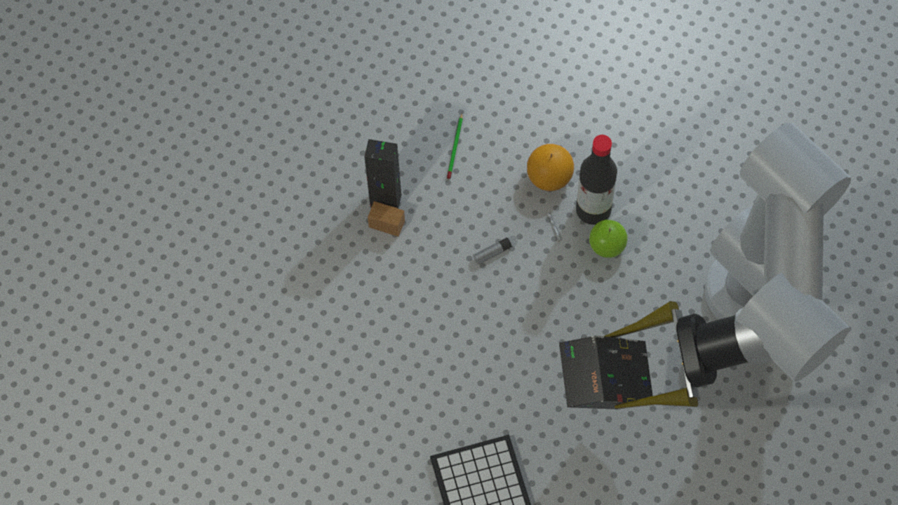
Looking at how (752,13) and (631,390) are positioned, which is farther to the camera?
(752,13)

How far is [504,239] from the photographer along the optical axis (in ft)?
9.838

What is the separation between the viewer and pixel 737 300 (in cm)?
291.6

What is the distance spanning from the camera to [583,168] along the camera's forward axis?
114.29 inches

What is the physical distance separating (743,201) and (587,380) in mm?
561

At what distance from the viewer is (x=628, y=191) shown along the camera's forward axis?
10.016ft

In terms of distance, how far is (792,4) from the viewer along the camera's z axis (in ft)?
10.520

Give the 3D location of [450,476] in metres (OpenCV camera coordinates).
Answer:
(0.003, 0.350, 2.825)

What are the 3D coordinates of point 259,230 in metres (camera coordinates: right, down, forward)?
(-0.318, -0.037, 3.030)

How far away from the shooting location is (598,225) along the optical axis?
2971 mm

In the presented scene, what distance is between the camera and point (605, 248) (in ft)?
9.704

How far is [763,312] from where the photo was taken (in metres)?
2.534

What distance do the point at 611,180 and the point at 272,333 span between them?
60.3 cm

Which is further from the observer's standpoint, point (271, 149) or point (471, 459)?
point (271, 149)

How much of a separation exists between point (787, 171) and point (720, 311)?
40.3 cm

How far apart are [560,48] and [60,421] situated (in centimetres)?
106.9

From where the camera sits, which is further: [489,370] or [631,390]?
[489,370]
